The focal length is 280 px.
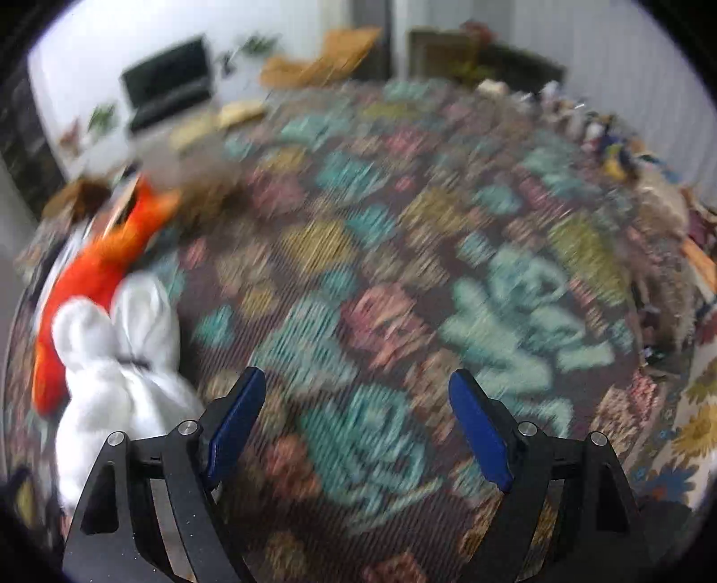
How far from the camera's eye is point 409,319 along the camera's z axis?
130 mm

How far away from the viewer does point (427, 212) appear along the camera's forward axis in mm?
176

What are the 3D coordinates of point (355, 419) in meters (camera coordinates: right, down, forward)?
(0.000, 0.049, 0.104)

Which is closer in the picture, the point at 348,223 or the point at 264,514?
the point at 264,514

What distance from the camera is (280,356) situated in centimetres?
12.2

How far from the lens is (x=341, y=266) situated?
0.499 feet

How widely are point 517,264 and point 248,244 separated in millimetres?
170

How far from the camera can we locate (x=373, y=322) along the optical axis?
0.429ft

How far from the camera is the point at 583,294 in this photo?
0.135 m

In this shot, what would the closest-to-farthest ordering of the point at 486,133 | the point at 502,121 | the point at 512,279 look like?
the point at 512,279 → the point at 486,133 → the point at 502,121

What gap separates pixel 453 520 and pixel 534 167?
0.318m

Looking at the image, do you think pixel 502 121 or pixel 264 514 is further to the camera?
pixel 502 121

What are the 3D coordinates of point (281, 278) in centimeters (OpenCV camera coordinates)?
(-4.1, -1.0, 14.9)

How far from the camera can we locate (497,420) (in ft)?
0.238

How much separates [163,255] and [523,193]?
0.297 meters

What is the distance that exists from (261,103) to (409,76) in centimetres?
208.2

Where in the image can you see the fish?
(94, 273)

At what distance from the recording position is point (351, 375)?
0.380 feet
